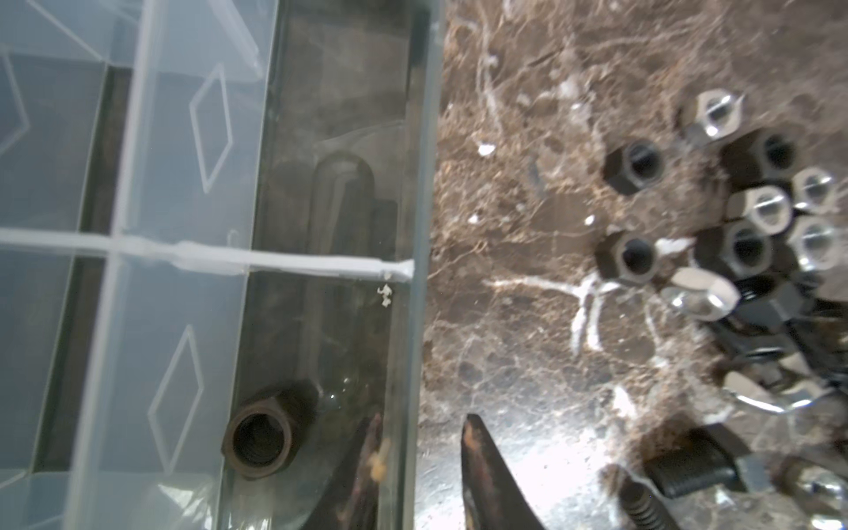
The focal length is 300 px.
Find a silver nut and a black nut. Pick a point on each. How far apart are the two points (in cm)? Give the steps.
Silver nut: pixel (761, 205), depth ≈ 14.1 cm
Black nut: pixel (634, 168), depth ≈ 13.5 cm
Offset across the image ≈ 6.6 cm
Depth offset = 14.1 - 13.5 = 0.6 cm
Distance = √(offset across the image² + depth offset²) = √(6.6² + 0.6²) = 6.6 cm
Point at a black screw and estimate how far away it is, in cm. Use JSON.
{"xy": [643, 506], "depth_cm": 11.5}
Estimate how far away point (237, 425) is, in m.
0.100
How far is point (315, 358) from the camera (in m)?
0.118
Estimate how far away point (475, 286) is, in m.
0.129
